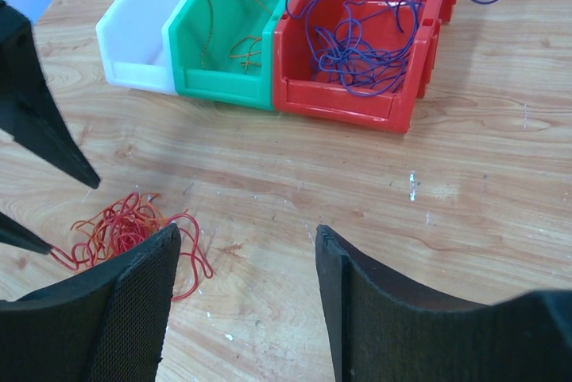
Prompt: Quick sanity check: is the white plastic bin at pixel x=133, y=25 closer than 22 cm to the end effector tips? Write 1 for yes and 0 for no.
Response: 0

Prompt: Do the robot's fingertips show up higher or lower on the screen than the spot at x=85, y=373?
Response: higher

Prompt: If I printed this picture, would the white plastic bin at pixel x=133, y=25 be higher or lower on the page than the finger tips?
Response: higher

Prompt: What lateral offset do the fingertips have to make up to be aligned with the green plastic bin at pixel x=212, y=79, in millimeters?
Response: left: 44 mm

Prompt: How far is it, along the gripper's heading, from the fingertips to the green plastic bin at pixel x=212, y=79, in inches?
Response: ~8.7 in

